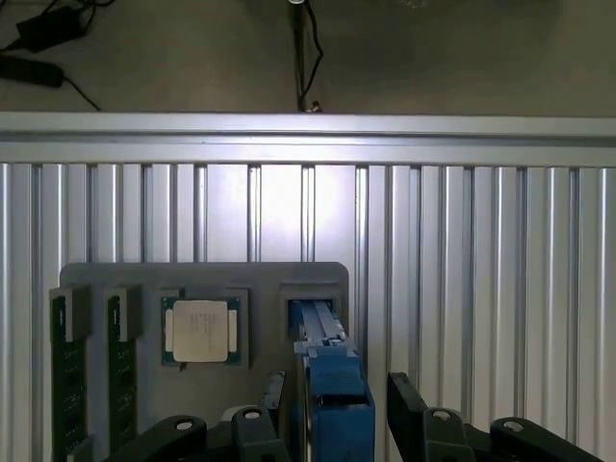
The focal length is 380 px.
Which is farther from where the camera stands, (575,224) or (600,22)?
(600,22)

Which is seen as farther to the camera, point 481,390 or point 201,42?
point 201,42

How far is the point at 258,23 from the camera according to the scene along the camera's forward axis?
112.5 centimetres

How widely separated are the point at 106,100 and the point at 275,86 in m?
0.50

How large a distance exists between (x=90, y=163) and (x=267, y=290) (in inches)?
6.27

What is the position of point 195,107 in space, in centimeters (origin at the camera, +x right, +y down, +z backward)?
(-33.0, -38.0, -111.9)

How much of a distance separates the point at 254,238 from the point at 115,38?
1.15 metres

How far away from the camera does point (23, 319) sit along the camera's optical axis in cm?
27.4

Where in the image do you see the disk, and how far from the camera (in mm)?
(332,424), 115 mm

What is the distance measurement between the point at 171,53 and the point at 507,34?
100.6cm

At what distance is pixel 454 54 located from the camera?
1.11 meters

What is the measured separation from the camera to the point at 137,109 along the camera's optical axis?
3.657 ft

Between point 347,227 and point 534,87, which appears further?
point 534,87

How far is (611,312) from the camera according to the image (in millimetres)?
282

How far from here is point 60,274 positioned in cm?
26.9

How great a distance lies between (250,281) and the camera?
0.27 metres

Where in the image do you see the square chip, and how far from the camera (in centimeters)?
[199,333], 25.3 centimeters

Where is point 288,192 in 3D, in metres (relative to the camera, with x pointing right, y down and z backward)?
(-0.014, -0.031, -0.278)

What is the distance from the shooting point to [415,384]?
0.28 m
